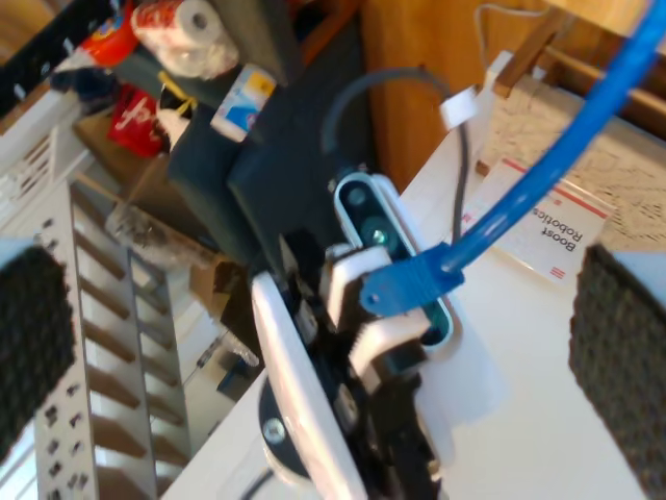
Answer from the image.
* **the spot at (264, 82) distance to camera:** 7.0 feet
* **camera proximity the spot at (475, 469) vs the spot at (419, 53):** the spot at (475, 469)
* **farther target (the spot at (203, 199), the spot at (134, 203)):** the spot at (134, 203)
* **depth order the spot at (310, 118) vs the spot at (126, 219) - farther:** the spot at (126, 219)
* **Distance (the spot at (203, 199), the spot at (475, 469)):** 4.2 feet
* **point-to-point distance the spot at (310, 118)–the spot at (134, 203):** 7.3 feet
